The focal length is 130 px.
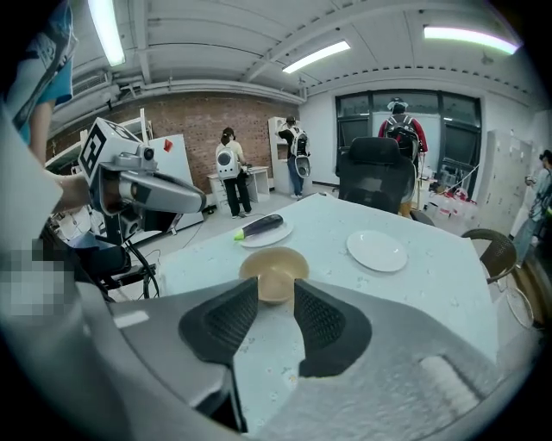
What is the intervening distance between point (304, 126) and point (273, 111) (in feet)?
3.459

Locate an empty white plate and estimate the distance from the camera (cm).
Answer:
(376, 251), 26.3 cm

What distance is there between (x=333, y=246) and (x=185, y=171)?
227.9 centimetres

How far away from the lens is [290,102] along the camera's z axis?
3094mm

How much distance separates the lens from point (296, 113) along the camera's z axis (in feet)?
10.992

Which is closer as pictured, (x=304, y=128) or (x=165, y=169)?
(x=165, y=169)

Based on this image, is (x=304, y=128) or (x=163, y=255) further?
(x=304, y=128)

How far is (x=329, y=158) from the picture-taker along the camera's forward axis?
3303 millimetres

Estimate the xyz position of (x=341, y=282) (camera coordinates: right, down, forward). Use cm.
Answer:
(12.6, 12.7, 21.7)

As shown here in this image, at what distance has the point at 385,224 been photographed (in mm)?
362

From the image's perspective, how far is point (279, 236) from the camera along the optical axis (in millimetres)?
359

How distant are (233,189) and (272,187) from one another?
1.743m

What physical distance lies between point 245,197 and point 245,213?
32.6cm

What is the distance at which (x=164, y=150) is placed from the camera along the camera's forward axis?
1.443 meters

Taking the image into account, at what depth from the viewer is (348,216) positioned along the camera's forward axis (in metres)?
0.438

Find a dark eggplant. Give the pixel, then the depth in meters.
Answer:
(261,226), 0.372 meters

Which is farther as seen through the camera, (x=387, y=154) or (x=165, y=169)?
(x=165, y=169)

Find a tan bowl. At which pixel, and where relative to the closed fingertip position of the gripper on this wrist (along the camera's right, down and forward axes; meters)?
(274, 267), offset (0.004, 0.049, 0.139)

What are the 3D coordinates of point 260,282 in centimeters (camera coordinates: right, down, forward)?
(-2.9, 12.6, 22.8)

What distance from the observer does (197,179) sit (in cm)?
241.1
